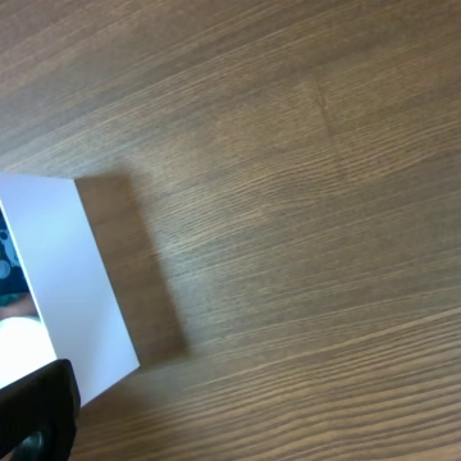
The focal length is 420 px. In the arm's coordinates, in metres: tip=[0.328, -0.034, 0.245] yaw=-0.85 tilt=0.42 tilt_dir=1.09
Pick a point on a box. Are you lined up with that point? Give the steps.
Box: pixel (36, 200)
Where the gripper would land: (336, 259)
Error right in the picture: about -0.241 m
Error up in the picture: about 0.047 m
Picture right, in the arm's axes = (cos(yaw), sin(yaw)) = (cos(-0.85), sin(-0.85)) = (0.660, -0.751)
Picture up, in the arm's axes = (-sin(yaw), cos(yaw)) = (0.751, 0.660)
Move = error right * picture right + error up * picture up = -0.241 * (0.660, -0.751) + 0.047 * (0.751, 0.660) = (-0.124, 0.212) m
Target = tip + move = (0.328, -0.034) + (-0.124, 0.212) = (0.204, 0.178) m
Distance to move = sqrt((-0.124)^2 + 0.212^2) = 0.246 m
Lined up (within 0.02 m)? 0.246 >= 0.02, so no
